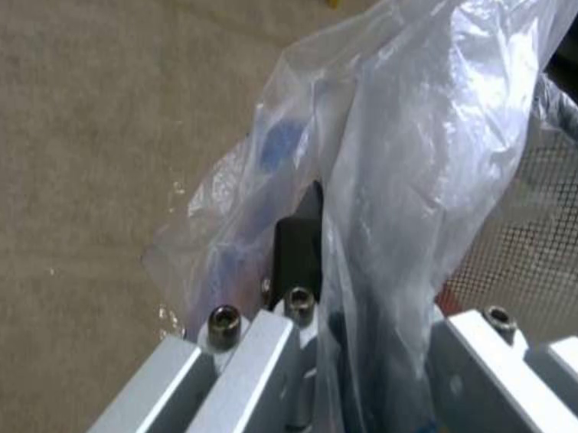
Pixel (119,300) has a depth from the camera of 0.532 m.
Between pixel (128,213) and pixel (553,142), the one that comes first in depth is pixel (553,142).
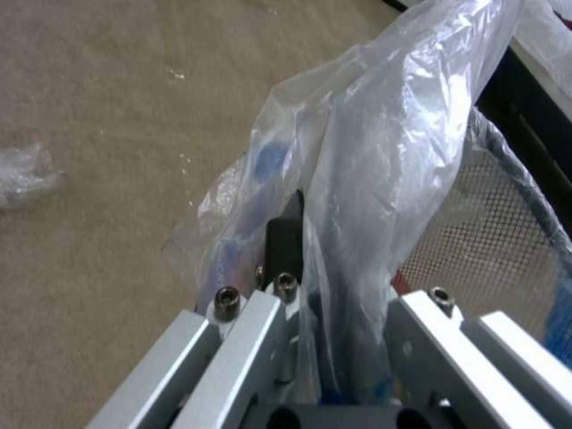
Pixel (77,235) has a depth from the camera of 0.459 m.
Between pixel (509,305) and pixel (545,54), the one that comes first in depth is pixel (509,305).
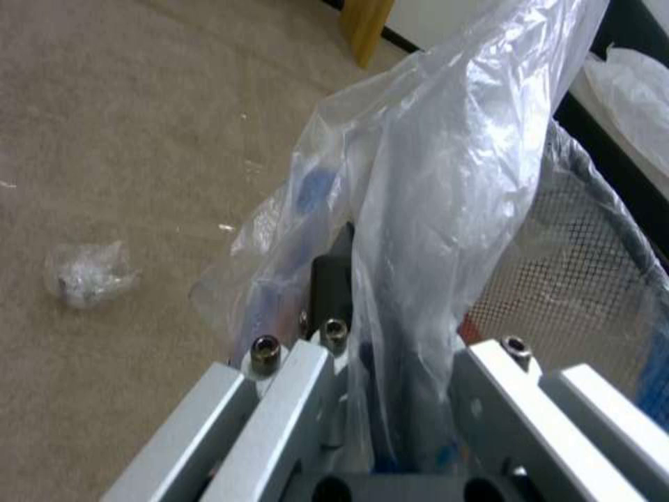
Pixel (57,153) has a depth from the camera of 0.574 m.
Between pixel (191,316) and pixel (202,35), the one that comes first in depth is pixel (191,316).
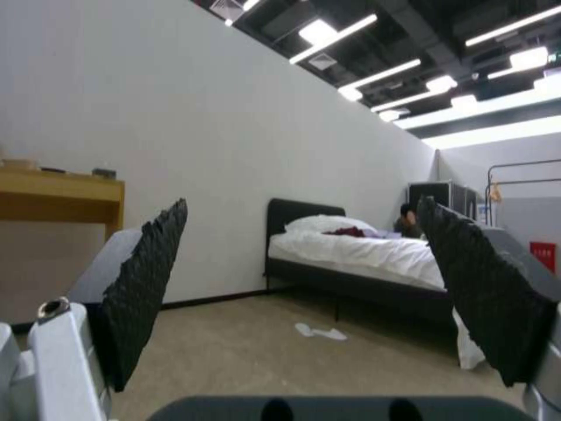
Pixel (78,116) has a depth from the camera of 2.011 m.
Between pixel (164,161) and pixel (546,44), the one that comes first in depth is pixel (164,161).
